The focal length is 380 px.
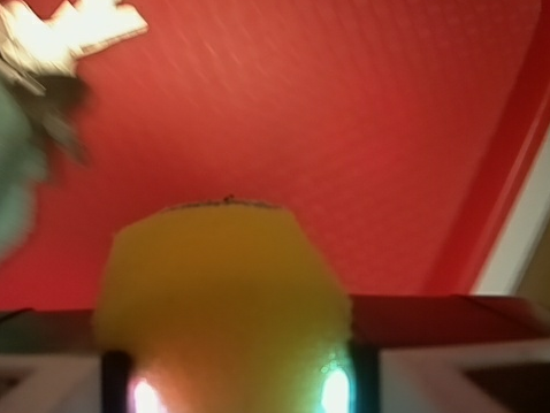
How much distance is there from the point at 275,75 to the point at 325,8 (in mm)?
40

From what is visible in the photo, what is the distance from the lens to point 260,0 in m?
0.173

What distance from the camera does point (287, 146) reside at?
0.635 ft

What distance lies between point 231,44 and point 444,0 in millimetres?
112

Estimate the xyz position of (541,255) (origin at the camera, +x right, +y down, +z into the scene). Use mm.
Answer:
(164, 31, 242)

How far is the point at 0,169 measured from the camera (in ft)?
0.521

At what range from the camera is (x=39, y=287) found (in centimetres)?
18.3

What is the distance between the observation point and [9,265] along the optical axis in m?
0.177

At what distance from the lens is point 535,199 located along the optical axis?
0.239 m

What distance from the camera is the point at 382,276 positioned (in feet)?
0.744

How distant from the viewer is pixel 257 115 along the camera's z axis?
186 millimetres

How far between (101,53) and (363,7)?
127 millimetres

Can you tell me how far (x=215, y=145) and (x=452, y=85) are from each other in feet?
0.424

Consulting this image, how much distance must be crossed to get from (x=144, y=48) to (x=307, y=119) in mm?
86

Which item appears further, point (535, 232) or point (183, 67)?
point (535, 232)

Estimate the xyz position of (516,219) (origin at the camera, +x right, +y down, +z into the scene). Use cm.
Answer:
(14.7, 0.8, 24.0)

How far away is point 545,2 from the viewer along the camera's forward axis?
0.204m

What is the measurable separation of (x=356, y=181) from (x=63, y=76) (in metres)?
0.154

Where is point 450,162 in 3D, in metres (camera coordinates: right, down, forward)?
(0.097, -0.024, 0.217)
